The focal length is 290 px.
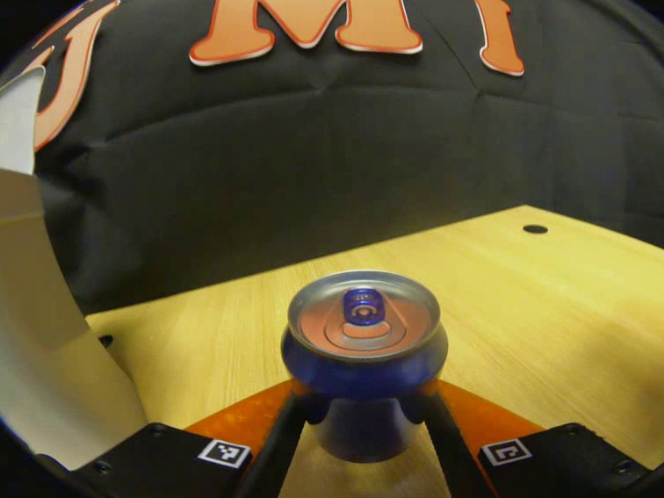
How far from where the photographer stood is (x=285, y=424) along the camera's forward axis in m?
0.09

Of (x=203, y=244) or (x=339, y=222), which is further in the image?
(x=339, y=222)

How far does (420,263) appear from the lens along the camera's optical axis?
45.6 centimetres

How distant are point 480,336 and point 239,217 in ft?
1.32

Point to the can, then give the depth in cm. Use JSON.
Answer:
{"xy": [364, 355], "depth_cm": 8.2}

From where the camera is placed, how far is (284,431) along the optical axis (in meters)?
0.09

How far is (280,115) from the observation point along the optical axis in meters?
0.37

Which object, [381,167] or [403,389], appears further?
[381,167]

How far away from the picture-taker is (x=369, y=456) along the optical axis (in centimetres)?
10.7

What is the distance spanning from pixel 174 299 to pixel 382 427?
1.741 feet

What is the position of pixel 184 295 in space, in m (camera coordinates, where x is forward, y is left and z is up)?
(0.505, 0.300, -0.103)

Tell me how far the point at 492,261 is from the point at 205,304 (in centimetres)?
50.4

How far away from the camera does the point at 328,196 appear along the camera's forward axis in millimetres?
475

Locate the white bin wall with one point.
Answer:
(25,346)

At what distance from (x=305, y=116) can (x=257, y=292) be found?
1.100 ft

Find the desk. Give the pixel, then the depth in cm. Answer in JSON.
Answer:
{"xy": [588, 319], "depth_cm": 22.6}

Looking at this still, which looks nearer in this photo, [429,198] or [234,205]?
[234,205]

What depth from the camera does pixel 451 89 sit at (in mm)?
417

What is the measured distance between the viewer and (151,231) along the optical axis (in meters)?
0.41

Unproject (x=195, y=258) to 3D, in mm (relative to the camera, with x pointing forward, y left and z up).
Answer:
(463, 246, -18)
